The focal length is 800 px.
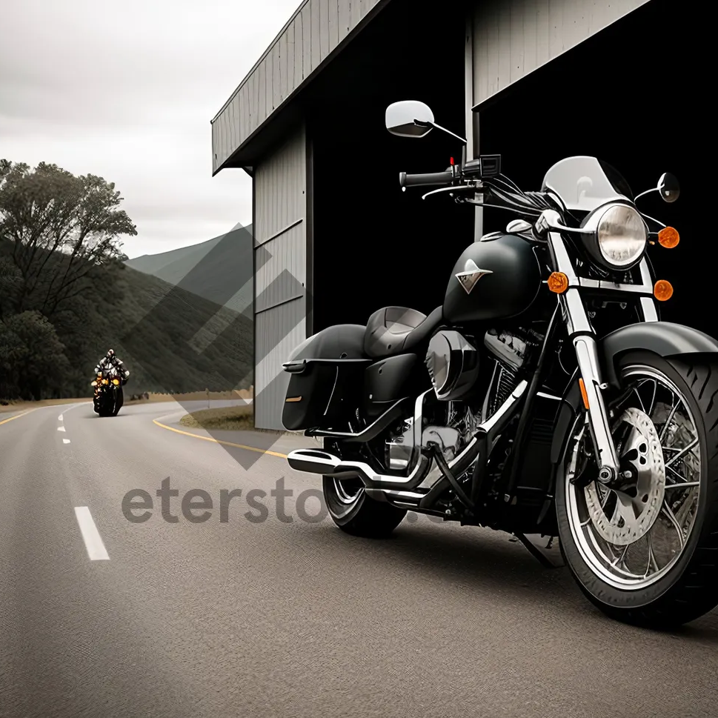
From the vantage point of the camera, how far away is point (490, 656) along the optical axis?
2.90m

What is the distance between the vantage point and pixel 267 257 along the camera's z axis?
19.6 metres

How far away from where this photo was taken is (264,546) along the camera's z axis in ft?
16.2

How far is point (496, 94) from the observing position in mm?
10119

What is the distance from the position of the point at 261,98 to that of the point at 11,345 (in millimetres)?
36885

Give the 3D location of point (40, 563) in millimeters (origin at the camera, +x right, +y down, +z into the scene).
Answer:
(-1833, 1176, 4511)

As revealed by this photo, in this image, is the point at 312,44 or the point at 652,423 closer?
the point at 652,423

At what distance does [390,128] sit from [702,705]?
270 cm

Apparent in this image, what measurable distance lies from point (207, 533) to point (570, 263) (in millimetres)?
3134

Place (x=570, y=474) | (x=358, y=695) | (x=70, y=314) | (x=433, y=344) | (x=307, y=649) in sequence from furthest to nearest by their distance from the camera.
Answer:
1. (x=70, y=314)
2. (x=433, y=344)
3. (x=570, y=474)
4. (x=307, y=649)
5. (x=358, y=695)

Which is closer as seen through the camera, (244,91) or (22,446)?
(22,446)

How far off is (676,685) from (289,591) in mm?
1858

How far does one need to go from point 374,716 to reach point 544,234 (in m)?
2.26

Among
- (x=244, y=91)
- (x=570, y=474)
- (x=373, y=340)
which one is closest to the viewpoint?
(x=570, y=474)

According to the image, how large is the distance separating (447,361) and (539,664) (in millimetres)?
1653

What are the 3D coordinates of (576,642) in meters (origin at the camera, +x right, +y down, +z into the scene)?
(0.82, 1.08, 3.05)

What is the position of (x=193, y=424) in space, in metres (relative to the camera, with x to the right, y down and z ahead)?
(-4.45, 1.75, 21.18)

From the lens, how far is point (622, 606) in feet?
10.3

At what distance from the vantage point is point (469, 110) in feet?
34.9

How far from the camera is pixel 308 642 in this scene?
3.08 metres

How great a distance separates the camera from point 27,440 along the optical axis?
14733 millimetres

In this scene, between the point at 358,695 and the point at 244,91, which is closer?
the point at 358,695

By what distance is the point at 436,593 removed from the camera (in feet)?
12.5
